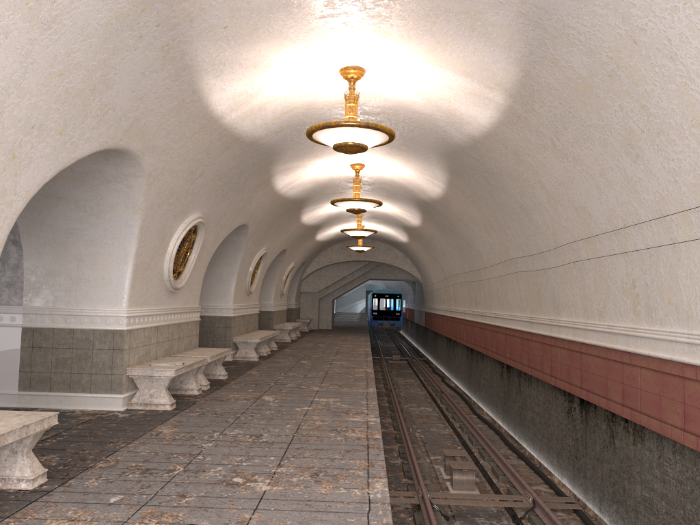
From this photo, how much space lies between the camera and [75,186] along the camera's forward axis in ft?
22.7

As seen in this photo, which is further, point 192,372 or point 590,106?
point 192,372

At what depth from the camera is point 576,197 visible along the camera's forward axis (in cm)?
663

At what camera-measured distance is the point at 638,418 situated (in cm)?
584

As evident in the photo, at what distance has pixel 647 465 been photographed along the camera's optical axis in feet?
19.2

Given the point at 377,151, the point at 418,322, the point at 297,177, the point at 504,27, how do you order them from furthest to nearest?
the point at 418,322
the point at 297,177
the point at 377,151
the point at 504,27

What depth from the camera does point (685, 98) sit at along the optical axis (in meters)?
4.10

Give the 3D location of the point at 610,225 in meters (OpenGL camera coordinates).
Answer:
(2.63, 0.37, -6.13)

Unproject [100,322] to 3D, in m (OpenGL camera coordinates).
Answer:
(-3.05, -0.74, -7.43)

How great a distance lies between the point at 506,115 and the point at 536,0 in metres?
2.23

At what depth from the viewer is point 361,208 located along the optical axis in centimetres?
1145

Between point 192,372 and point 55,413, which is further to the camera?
point 192,372

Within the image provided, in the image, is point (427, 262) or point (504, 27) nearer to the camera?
point (504, 27)

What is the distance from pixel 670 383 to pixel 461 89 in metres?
3.64

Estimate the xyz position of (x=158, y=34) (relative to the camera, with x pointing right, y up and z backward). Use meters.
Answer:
(-1.54, 1.84, -4.90)

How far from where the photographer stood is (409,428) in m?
11.3

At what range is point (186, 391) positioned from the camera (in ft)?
28.4

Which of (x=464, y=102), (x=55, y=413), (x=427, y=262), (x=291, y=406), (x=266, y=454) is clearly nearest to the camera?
(x=55, y=413)

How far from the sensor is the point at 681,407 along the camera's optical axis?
16.6ft

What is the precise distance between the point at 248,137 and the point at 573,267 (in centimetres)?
456

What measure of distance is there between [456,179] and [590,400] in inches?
176

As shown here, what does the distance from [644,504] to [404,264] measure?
20.2 meters

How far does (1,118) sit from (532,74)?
14.2ft
